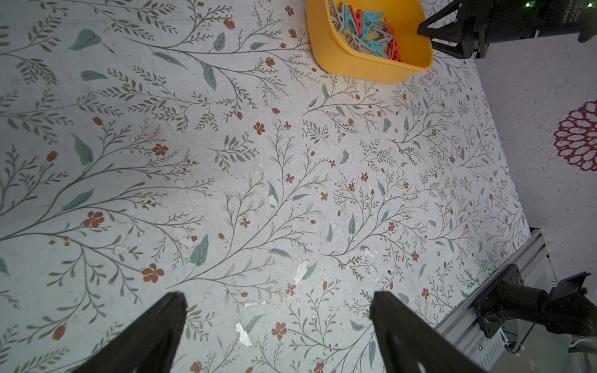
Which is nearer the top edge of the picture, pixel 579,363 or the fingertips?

The fingertips are closer to the top edge than pixel 579,363.

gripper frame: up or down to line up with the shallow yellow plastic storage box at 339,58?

You'd move up.

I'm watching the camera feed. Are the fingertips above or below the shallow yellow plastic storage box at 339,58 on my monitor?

In the picture, the fingertips are below the shallow yellow plastic storage box at 339,58.

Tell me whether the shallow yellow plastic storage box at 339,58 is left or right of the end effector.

Looks like right.

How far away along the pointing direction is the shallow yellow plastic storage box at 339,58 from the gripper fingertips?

About 309 millimetres.

